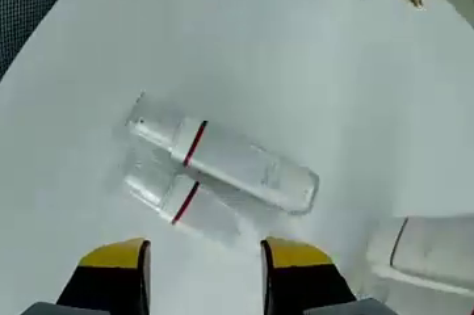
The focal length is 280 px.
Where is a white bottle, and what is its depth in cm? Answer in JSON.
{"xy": [201, 145], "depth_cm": 15.6}
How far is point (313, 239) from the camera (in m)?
0.178
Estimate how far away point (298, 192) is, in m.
0.159
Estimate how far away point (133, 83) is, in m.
0.188
